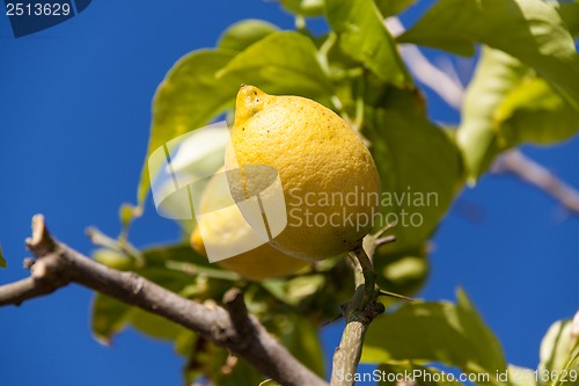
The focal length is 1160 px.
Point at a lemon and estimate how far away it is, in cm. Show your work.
Position in the image: (307, 172)
Endpoints: (247, 86), (358, 241)
Size in pixels = sqrt((358 - 247)**2 + (241 - 86)**2) = 191 px
True size ~ 8.3 cm
Depth = focal length * true size / size in pixels = 1160 * 8.3 / 191 = 50.4 cm
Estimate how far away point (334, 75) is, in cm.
70.8
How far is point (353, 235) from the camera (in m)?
0.509
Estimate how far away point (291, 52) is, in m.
0.663
